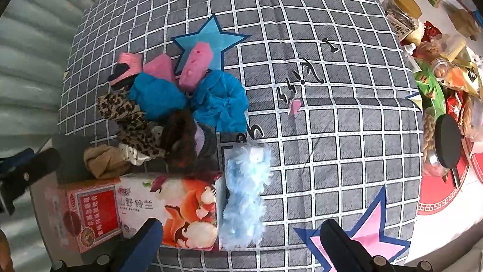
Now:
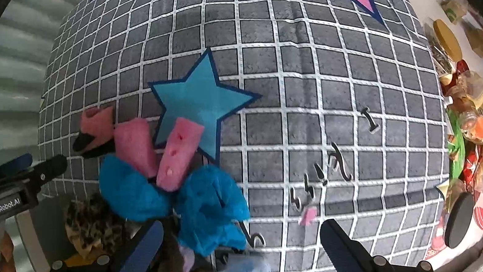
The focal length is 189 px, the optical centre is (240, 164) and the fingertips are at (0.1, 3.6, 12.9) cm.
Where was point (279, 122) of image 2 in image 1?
[263, 48]
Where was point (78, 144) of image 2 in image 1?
[115, 73]
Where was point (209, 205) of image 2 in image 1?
[218, 95]
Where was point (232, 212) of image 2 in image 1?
[235, 99]
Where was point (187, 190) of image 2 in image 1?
[201, 86]
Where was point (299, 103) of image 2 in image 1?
[276, 37]
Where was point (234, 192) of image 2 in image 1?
[236, 85]
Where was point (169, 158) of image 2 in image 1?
[190, 64]
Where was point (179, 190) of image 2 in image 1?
[195, 89]
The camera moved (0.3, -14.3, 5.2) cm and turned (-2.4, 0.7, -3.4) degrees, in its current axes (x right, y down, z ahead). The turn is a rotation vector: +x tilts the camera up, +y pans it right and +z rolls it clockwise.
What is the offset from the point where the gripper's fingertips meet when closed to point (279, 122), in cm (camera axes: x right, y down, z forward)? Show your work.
Match in image 1: (263, 48)
Lens distortion: too large to triangulate
Estimated depth ≈ 19.2 cm
Right of the camera ≈ 4.1 cm
Down from the camera ≈ -4.4 cm
From the fingertips = (right, down, depth) - fingertips = (4.1, -4.4, 19.2) - (0.1, 3.6, 12.9) = (4.0, -8.0, 6.3) cm
Between the fingers? no
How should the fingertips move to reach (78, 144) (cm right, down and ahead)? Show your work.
Match in image 1: (115, 73)
Lens distortion: too large to triangulate
Estimated depth ≈ 16.8 cm
Right of the camera ≈ -20.0 cm
Down from the camera ≈ -2.5 cm
From the fingertips = (right, down, depth) - fingertips = (-20.0, -2.5, 16.8) - (0.1, 3.6, 12.9) = (-20.1, -6.1, 3.9) cm
Between the fingers? no
